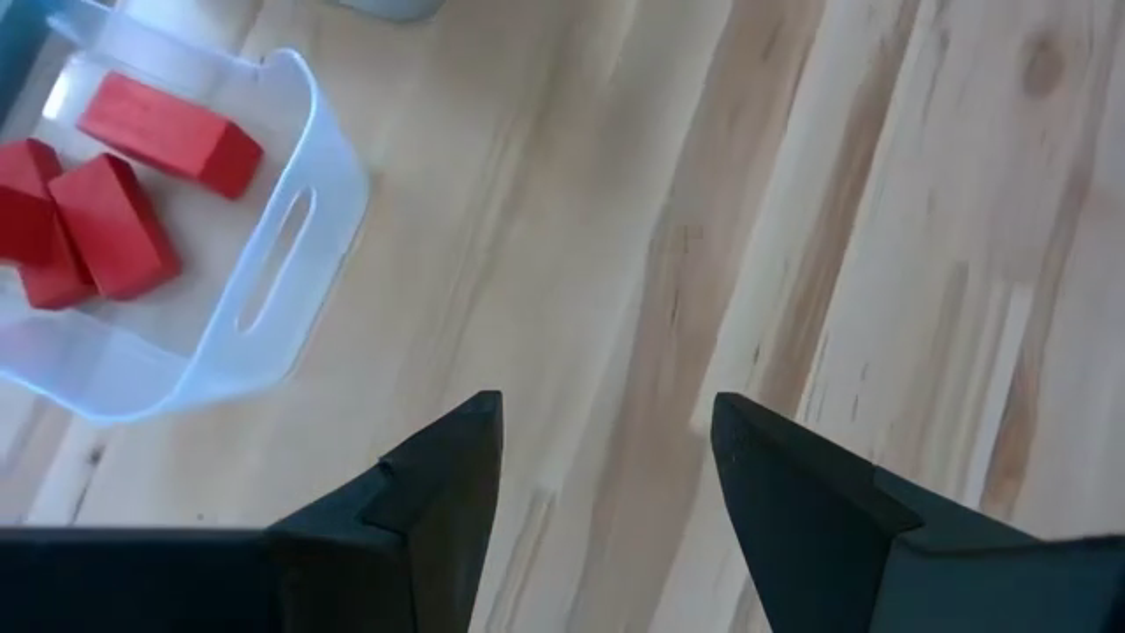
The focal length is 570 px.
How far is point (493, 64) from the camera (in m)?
0.281
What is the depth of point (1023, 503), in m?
0.251
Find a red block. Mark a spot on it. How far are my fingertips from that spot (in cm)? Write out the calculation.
Where the fingertips would meet: at (619, 421), depth ≈ 11.0 cm
Red block: at (153, 125), depth ≈ 24.4 cm
Forward = object depth - fingertip depth = 24.4 - 11.0 = 13.4 cm
Right of the fingertips ≈ -18.9 cm
Down from the fingertips ≈ -10.4 cm
Straight-line distance = √(forward² + right² + down²) = √(13.4² + (-18.9)² + (-10.4)²) = 25.4 cm
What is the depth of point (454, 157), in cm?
27.5
